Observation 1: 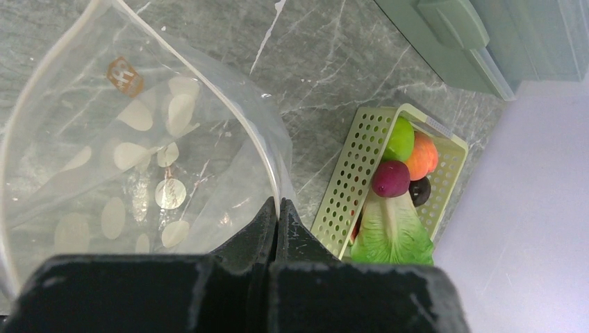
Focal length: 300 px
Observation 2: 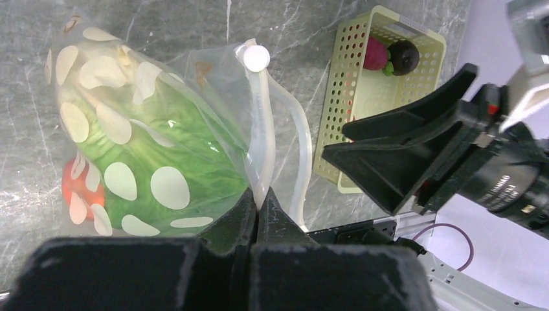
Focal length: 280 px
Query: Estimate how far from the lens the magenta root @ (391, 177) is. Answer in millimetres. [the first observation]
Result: Somewhere near 352 millimeters.
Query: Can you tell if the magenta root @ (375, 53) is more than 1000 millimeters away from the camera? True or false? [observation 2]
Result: false
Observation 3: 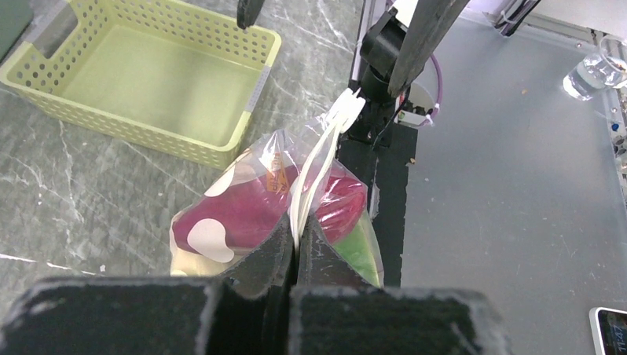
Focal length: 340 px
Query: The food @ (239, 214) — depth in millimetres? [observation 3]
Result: Somewhere near 170 millimeters.
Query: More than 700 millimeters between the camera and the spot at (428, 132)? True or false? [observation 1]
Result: false
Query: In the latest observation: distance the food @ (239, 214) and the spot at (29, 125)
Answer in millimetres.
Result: My estimate is 475 millimeters.
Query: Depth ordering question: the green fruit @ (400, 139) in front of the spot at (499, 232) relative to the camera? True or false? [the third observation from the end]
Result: true
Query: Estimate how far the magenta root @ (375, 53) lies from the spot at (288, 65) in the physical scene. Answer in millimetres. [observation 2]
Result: Straight line: 162 millimeters.
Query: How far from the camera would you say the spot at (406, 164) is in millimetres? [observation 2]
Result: 209 millimeters or so.
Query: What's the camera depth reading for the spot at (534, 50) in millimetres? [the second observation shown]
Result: 152 millimeters.
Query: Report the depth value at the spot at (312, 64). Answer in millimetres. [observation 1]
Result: About 396 millimeters from the camera.
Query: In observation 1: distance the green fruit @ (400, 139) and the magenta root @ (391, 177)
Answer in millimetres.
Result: Around 84 millimeters, point to point.
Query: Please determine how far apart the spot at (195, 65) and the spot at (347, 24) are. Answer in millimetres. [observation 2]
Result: About 261 millimeters.
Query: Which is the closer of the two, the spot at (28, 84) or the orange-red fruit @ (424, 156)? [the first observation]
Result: The spot at (28, 84), it seems.
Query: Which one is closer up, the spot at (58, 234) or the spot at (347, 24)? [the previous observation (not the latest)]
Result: The spot at (58, 234) is the nearer one.
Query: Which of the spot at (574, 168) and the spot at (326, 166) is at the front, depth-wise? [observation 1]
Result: The spot at (326, 166), by the look of it.
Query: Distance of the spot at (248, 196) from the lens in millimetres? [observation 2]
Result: Around 122 millimeters.
